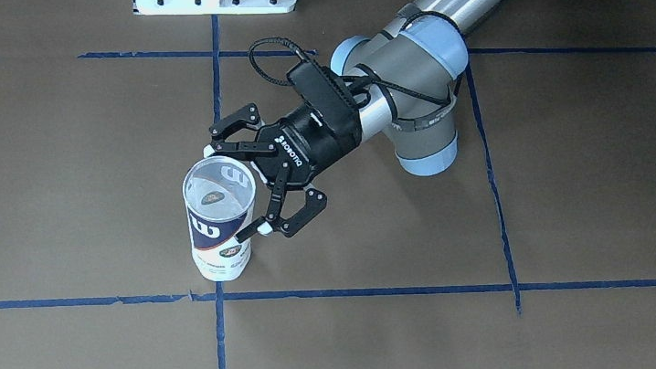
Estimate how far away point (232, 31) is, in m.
1.016
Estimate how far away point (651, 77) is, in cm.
101.8
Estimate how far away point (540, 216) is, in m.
0.912
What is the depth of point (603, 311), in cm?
84.9
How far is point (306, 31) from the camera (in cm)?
102.2
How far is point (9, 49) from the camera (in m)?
0.978
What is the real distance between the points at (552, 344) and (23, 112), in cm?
80.9
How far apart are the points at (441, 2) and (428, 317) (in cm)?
41.0
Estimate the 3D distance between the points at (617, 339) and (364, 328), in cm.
33.9
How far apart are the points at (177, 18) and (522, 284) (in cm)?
66.3
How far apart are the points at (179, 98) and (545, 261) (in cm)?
58.2
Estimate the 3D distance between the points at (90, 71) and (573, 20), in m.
0.800
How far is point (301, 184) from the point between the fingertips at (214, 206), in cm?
9.8
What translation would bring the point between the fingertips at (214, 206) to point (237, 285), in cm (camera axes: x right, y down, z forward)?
1.9, 10.1, 15.2
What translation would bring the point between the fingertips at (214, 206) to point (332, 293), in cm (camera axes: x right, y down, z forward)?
14.6, 11.2, 15.6
